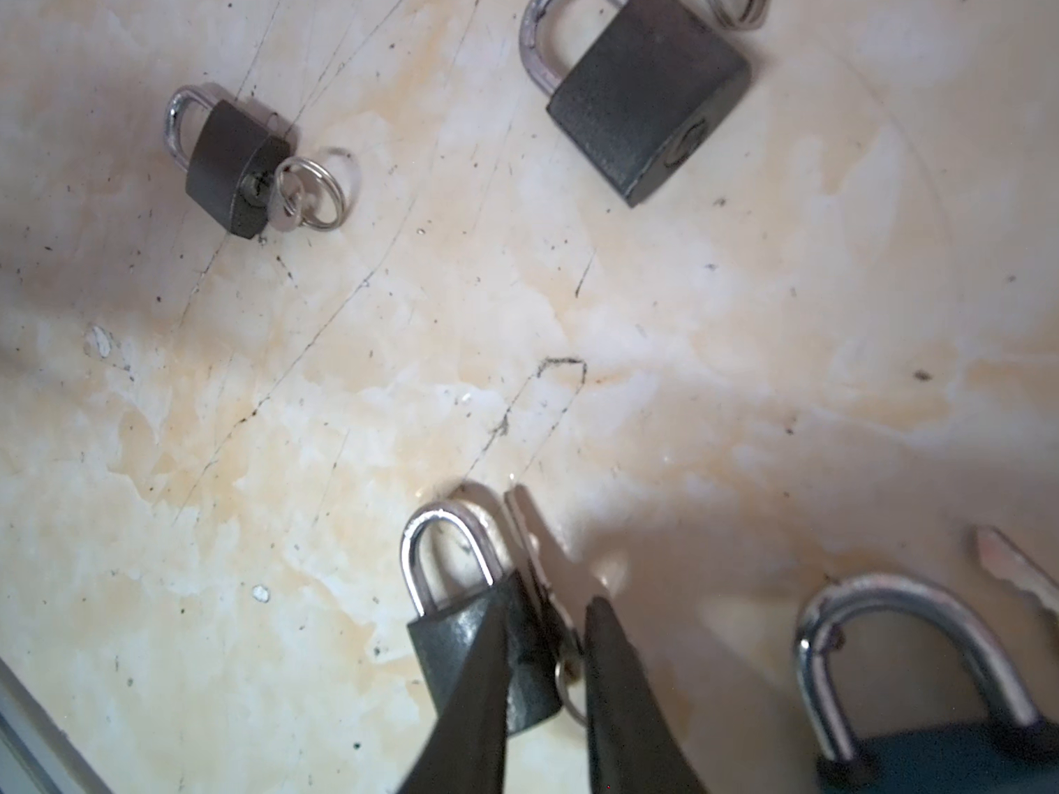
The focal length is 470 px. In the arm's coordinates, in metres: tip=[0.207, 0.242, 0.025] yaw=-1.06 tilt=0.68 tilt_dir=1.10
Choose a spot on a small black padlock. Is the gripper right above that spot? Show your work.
Small black padlock: pixel (477, 652)
Where the gripper would land: (564, 602)
Gap right in the picture ~ -0.003 m
Gap up in the picture ~ 0.004 m
Picture right, in the arm's axes = (cos(yaw), sin(yaw)) = (cos(-1.06), sin(-1.06)) = (0.489, -0.872)
Picture up, in the arm's axes = (-sin(yaw), cos(yaw)) = (0.872, 0.489)
Move = gap right * picture right + gap up * picture up = -0.003 * (0.489, -0.872) + 0.004 * (0.872, 0.489) = (0.002, 0.005) m
Goal = tip + move = (0.207, 0.242) + (0.002, 0.005) = (0.209, 0.247) m
Distance to move = sqrt(0.002**2 + 0.005**2) = 0.005 m
Lined up (within 0.02 m)? 0.005 < 0.02, so yes
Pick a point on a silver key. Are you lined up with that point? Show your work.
Silver key: pixel (532, 545)
Where the gripper would land: (564, 602)
Gap right in the picture ~ -0.008 m
Gap up in the picture ~ 0.012 m
Picture right, in the arm's axes = (cos(yaw), sin(yaw)) = (cos(-1.06), sin(-1.06)) = (0.489, -0.872)
Picture up, in the arm's axes = (-sin(yaw), cos(yaw)) = (0.872, 0.489)
Move = gap right * picture right + gap up * picture up = -0.008 * (0.489, -0.872) + 0.012 * (0.872, 0.489) = (0.007, 0.013) m
Goal = tip + move = (0.207, 0.242) + (0.007, 0.013) = (0.214, 0.255) m
Distance to move = sqrt(0.007**2 + 0.013**2) = 0.015 m
Lined up (within 0.02 m)? 0.015 < 0.02, so yes
